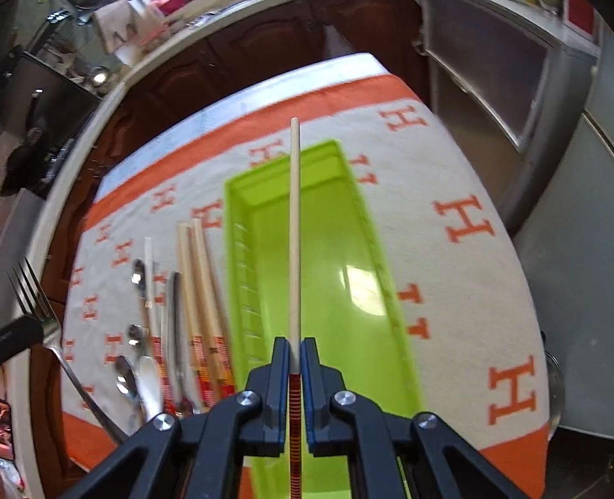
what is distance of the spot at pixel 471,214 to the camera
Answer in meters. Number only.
0.21
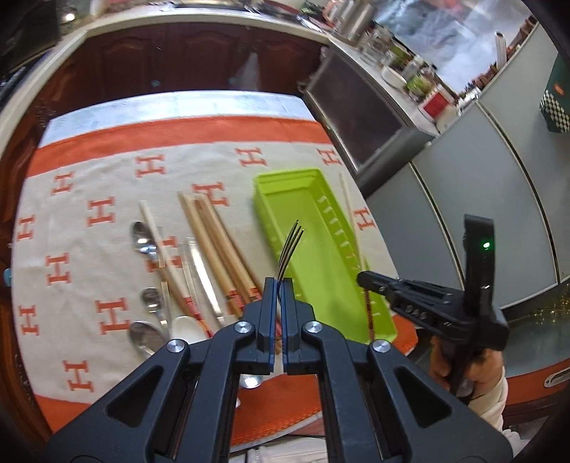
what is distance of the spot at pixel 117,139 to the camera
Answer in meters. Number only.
0.29
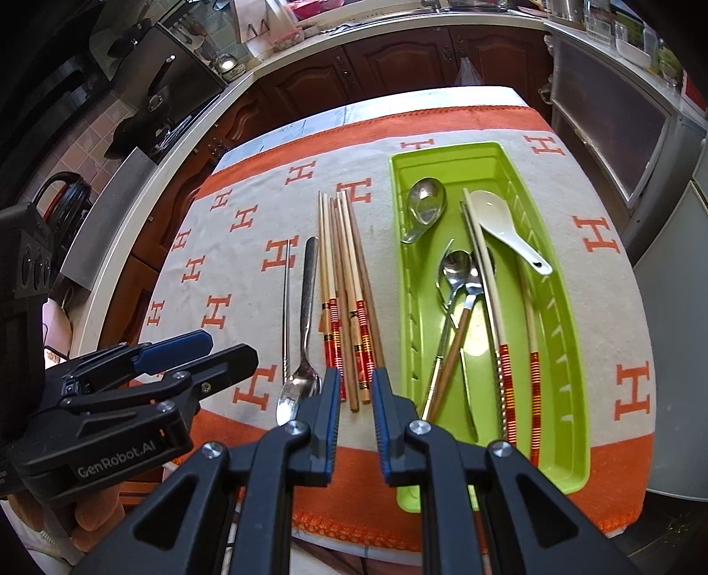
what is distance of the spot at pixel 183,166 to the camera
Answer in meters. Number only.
0.51
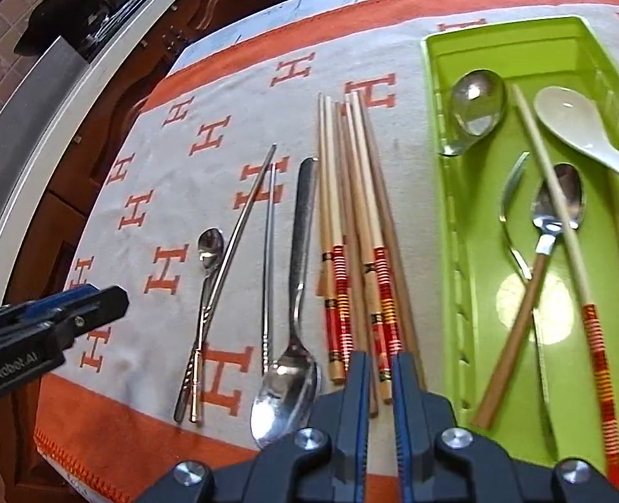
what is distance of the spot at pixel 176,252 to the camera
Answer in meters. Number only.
0.32
